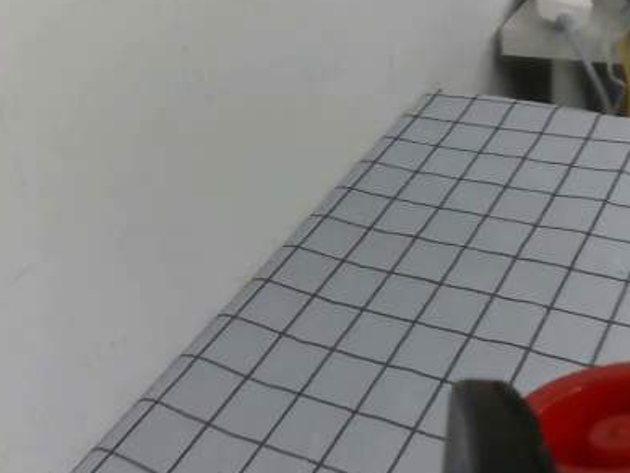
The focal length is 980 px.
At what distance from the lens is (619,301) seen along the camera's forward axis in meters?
0.727

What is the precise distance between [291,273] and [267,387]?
13.9 cm

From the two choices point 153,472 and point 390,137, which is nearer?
point 153,472

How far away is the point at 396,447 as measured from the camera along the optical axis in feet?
2.031

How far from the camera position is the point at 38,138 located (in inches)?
21.49

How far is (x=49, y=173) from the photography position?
0.559 meters

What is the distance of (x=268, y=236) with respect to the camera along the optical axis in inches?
30.65

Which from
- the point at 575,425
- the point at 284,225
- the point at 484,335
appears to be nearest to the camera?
the point at 575,425

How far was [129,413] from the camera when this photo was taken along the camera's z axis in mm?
668

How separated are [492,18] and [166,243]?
0.575m

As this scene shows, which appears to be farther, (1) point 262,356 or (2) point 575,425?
(1) point 262,356

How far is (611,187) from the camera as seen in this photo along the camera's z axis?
87.3cm

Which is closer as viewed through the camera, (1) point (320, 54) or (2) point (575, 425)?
(2) point (575, 425)

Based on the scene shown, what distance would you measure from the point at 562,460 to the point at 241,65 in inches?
23.70

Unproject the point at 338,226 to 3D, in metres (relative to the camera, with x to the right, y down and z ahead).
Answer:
(0.020, -0.008, 0.853)

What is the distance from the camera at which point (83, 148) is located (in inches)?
22.77

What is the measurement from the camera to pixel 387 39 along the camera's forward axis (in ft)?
2.910

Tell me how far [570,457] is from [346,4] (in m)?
0.722

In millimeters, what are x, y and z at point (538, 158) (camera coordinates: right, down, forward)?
(208, -73, 931)

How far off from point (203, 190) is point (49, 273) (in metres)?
0.150

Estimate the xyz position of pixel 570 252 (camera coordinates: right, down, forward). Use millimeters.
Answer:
(201, 13, 789)

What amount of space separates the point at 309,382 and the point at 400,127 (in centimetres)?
37.9

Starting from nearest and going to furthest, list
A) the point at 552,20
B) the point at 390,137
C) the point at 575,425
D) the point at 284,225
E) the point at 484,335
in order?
the point at 575,425 → the point at 484,335 → the point at 284,225 → the point at 390,137 → the point at 552,20
